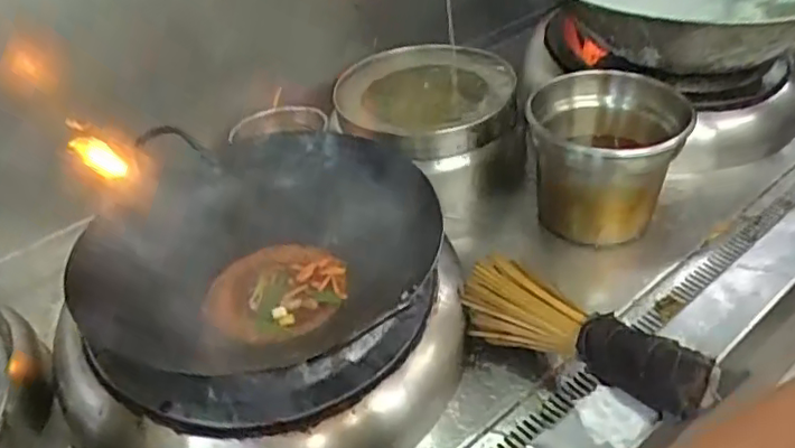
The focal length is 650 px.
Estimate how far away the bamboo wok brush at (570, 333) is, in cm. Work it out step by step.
Edge pixels: (463, 288), (711, 389)
Actual size parallel to the image plane ≈ 33.0 cm
Size in the image = √((711 − 463)² + (389 − 288)²) = 268 px
Depth = focal length × actual size ÷ size in the image = 650 × 33.0 ÷ 268 = 80.0 cm
